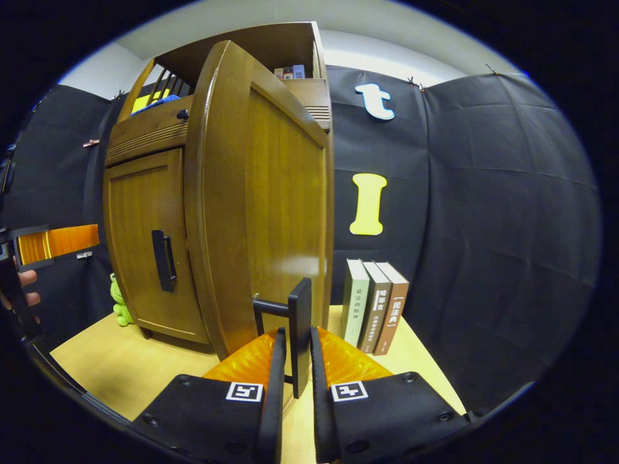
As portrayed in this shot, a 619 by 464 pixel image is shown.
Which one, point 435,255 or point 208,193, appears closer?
point 208,193

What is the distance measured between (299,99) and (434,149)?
0.939 metres

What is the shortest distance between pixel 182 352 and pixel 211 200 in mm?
649

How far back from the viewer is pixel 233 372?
75mm

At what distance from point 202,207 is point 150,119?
449 mm

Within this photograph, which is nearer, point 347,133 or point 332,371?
point 332,371

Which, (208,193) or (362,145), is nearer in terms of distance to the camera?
(208,193)

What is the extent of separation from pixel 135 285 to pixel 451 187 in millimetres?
1297

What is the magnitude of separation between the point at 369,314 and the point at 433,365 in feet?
1.025

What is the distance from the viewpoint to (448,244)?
0.869 metres

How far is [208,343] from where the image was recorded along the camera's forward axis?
403 millimetres

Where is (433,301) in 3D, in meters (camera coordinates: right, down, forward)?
(0.698, 0.427, 0.937)

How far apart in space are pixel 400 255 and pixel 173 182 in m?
1.073

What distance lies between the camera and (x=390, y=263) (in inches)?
41.19

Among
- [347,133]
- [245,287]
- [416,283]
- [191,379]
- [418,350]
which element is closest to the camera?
[191,379]

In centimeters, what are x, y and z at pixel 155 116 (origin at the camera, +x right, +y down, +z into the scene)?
(-33.8, -30.2, 29.3)

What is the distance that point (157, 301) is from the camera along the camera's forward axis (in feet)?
1.222

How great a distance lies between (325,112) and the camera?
31.2 cm

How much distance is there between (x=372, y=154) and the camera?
0.900 meters

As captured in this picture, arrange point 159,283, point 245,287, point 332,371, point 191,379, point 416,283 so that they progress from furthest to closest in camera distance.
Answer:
point 416,283 → point 159,283 → point 245,287 → point 332,371 → point 191,379

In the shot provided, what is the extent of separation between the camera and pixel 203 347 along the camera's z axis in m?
0.495

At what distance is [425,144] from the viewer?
0.914 meters

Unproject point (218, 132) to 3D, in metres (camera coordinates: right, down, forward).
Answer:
(-0.053, -0.068, 0.101)
